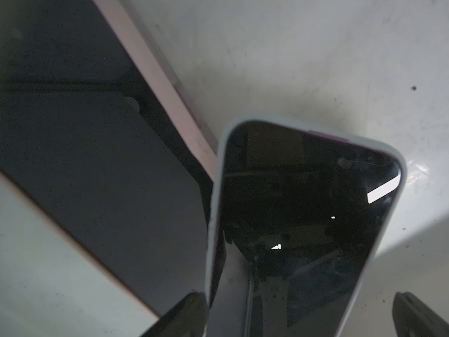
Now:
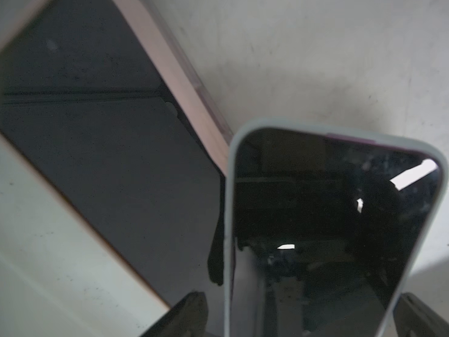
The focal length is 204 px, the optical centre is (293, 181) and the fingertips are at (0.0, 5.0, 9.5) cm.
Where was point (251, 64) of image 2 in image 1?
[227, 64]
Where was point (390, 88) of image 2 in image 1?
[351, 92]
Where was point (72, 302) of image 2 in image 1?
[26, 312]
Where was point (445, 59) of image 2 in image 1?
[395, 70]
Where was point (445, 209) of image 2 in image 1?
[402, 200]
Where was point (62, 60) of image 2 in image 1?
[21, 47]
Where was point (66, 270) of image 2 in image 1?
[20, 276]
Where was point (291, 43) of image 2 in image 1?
[264, 47]
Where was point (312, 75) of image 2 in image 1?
[284, 77]
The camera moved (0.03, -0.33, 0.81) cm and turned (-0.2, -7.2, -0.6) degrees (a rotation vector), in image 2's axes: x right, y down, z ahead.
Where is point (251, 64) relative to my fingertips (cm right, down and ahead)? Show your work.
Match in image 1: (227, 64)
Lens distortion: small
With the camera's turn undone = (227, 64) rotated by (0.2, 7.2, 0.6) degrees = (255, 66)
Shift in x = 255 - 251 = 4 px, too small to triangulate
Estimated depth ≈ 8.2 cm
Right of the camera ≈ -1.7 cm
Down from the camera ≈ -4.4 cm
From the fingertips = (right, down, depth) - fingertips = (-1.7, -4.4, 8.2) - (0.0, 5.0, 9.5) = (-1.7, -9.4, -1.3) cm
If I closed now, would that point be between the fingertips? no
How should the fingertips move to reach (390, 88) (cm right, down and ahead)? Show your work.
Match in image 1: (351, 92)
Lens distortion: small
With the camera's turn undone = (351, 92) rotated by (0.2, 7.2, 0.6) degrees = (381, 88)
Shift in x = 381 - 390 = -9 px, too small to triangulate
Estimated depth ≈ 8.2 cm
Right of the camera ≈ 3.9 cm
Down from the camera ≈ -3.5 cm
From the fingertips = (right, down, depth) - fingertips = (3.9, -3.5, 8.2) - (0.0, 5.0, 9.5) = (3.9, -8.5, -1.3) cm
If I closed now, would that point be between the fingertips? no
